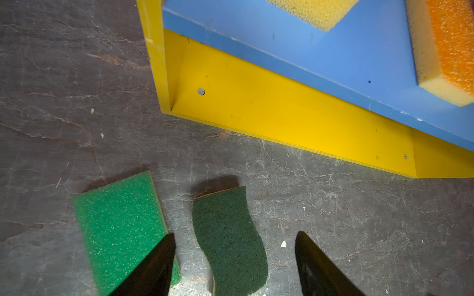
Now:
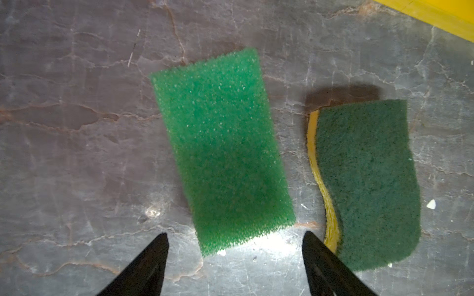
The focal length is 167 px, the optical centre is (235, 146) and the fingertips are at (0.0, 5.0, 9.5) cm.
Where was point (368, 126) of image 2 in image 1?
[220, 207]
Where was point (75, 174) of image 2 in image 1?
out of view
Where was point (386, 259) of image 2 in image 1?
[246, 293]
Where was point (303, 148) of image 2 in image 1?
[191, 223]
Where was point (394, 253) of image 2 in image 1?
[250, 286]
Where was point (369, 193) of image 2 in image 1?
[226, 249]
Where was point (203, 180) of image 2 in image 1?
[109, 264]
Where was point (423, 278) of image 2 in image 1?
out of view
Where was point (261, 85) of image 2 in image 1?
[151, 192]
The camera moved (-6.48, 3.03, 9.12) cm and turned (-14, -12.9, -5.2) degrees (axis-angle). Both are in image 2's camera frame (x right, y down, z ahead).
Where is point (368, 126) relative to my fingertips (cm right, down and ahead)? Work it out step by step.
Same point in image 1: (220, 207)
Lens distortion: small
Corrected for the turn = (220, 207) rotated by (14, 12.9, 5.2) degrees = (254, 164)
Shift in x = 254 - 368 = -114 px
Pixels from centre = 254 - 235 = 19 px
Depth = (focal length · move right - pixels from centre · move ahead) / shift = (167 · (-6.48) - 19 · 9.12) / (-114) = (-1082.16 - 173.28) / (-114) = -1255.44 / (-114) = 11.0 cm
Right of the camera = (x - centre x) · depth / focal length = (368 - 235) · 11.0 / 167 = 8.8 cm
Down from the camera = (y - centre y) · depth / focal length = (126 - 146) · 11.0 / 167 = -1.3 cm
Offset = (right, down, depth) - fingertips = (8.8, -1.3, 11.0) - (0.0, 5.0, 9.5) = (8.8, -6.3, 1.5) cm
Between the fingers? no
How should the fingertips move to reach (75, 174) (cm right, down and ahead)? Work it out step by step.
Same point in image 1: out of view, so can't triangulate
Estimated depth ≈ 11.7 cm
Right of the camera ≈ -11.2 cm
Down from the camera ≈ 1.8 cm
Offset = (right, down, depth) - fingertips = (-11.2, 1.8, 11.7) - (0.0, 5.0, 9.5) = (-11.2, -3.2, 2.2) cm
Between the fingers? no
